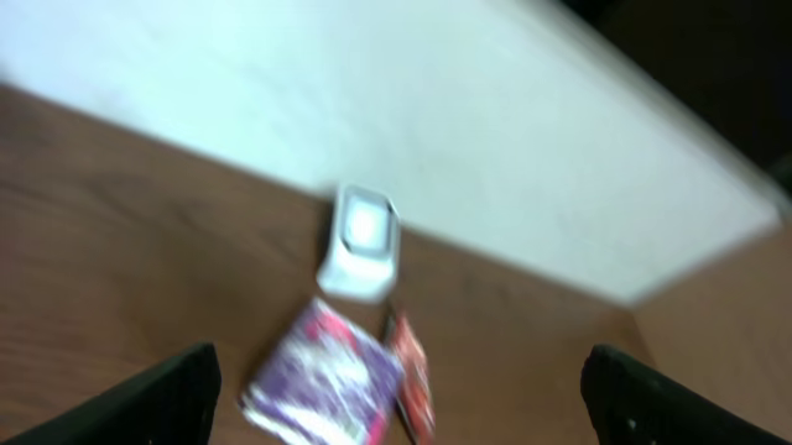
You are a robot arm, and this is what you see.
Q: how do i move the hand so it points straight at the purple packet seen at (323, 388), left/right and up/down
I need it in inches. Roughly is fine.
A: left 3, then down 9
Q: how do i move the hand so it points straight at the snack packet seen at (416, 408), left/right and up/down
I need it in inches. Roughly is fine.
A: right 1, then down 12
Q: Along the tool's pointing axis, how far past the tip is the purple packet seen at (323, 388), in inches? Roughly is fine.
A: 8
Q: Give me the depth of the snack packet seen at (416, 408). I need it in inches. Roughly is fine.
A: 18
